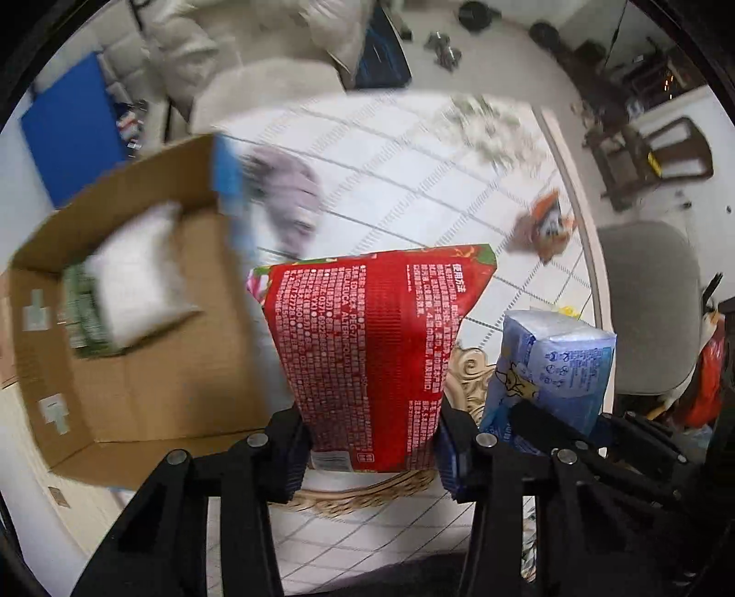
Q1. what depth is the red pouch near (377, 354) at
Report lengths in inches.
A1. Roughly 2.9 inches from the viewpoint.

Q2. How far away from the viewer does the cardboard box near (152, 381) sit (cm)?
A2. Estimated at 27.1 centimetres.

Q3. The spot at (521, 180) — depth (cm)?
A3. Estimated at 34.7 centimetres.

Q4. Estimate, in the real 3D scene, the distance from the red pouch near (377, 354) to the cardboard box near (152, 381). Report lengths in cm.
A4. Around 35.3 centimetres, point to point.

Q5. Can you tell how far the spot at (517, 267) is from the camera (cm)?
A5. Estimated at 34.7 centimetres.

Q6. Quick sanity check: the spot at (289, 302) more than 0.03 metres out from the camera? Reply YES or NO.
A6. YES.

